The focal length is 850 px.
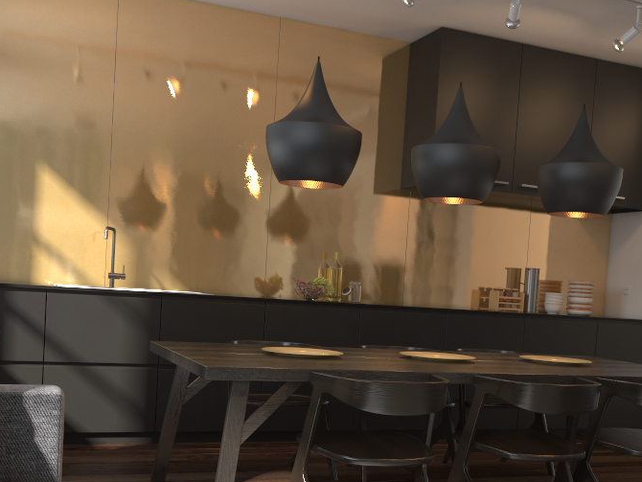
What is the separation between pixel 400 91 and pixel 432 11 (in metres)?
0.79

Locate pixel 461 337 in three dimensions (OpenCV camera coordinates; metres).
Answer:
(0.94, 0.65, 5.63)

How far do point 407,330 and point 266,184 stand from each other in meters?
1.41

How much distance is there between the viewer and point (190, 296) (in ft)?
16.3

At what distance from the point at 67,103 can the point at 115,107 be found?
290mm

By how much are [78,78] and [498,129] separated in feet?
9.28

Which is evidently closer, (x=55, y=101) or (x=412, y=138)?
(x=55, y=101)

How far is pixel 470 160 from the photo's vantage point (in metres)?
3.74

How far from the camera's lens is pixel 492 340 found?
18.8 feet

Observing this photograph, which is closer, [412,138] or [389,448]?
[389,448]

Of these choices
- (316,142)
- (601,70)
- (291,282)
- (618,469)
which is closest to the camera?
(316,142)

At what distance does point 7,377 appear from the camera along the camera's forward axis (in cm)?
461

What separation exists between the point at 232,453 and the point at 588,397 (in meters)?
1.36

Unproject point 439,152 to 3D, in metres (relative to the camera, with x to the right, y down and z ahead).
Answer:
(0.52, -0.38, 3.77)

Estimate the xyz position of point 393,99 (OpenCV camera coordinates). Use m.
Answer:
(0.53, -1.02, 6.28)

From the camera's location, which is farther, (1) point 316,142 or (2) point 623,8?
(2) point 623,8

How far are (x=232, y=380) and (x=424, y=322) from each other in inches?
106

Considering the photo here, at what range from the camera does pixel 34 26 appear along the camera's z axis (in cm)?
540

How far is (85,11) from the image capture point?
5.52m

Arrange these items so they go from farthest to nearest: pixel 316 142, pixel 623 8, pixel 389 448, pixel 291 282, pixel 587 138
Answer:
pixel 291 282 → pixel 623 8 → pixel 587 138 → pixel 316 142 → pixel 389 448

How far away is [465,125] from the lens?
12.7 ft

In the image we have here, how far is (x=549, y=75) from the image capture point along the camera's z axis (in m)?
6.21

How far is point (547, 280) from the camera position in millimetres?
6737
